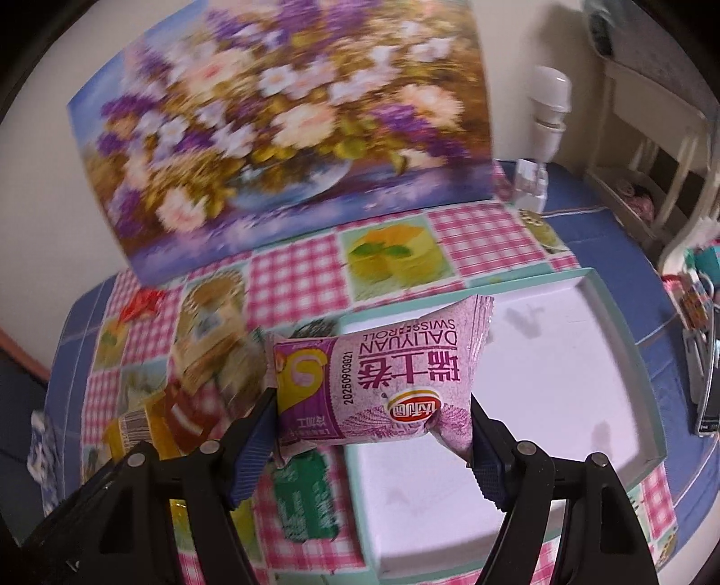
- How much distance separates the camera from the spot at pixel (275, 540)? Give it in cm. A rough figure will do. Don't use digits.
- seventeen centimetres
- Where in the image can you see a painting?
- (279, 134)
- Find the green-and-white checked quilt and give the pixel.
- green-and-white checked quilt not found
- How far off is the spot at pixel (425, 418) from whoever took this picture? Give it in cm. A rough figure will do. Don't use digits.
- eight centimetres
